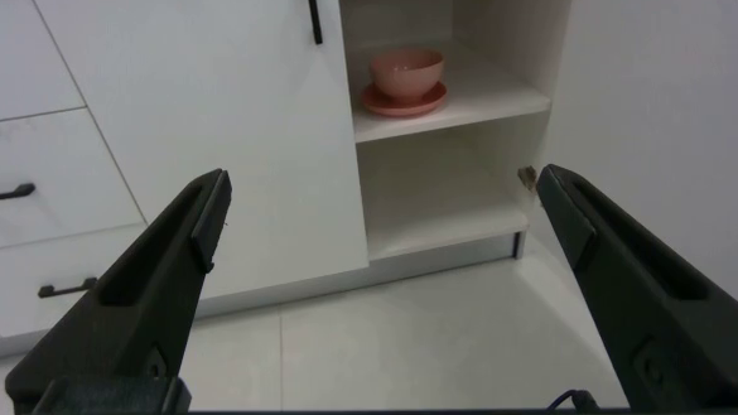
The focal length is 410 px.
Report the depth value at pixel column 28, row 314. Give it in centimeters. 81.6 cm
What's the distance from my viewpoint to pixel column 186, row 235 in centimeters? 10.0 cm
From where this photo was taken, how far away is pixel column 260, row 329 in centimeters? 91.8 cm
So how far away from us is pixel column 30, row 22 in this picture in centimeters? 54.5 cm
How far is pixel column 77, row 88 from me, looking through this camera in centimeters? 60.0 cm
